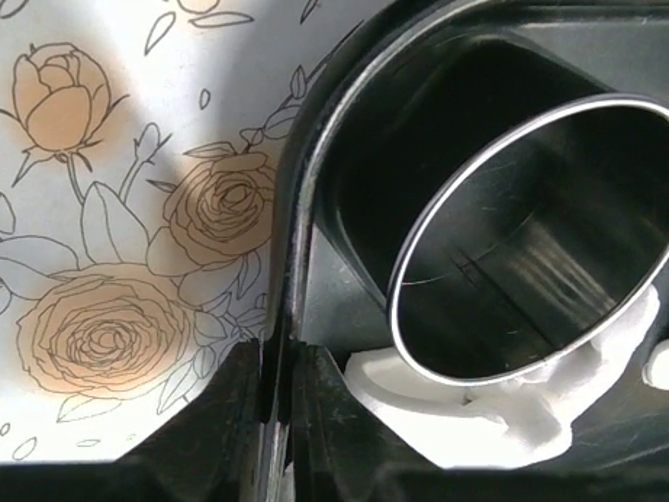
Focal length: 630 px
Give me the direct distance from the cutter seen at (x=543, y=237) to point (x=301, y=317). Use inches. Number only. 2.5
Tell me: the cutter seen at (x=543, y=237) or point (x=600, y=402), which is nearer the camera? cutter seen at (x=543, y=237)
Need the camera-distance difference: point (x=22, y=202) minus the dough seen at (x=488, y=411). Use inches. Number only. -2.3
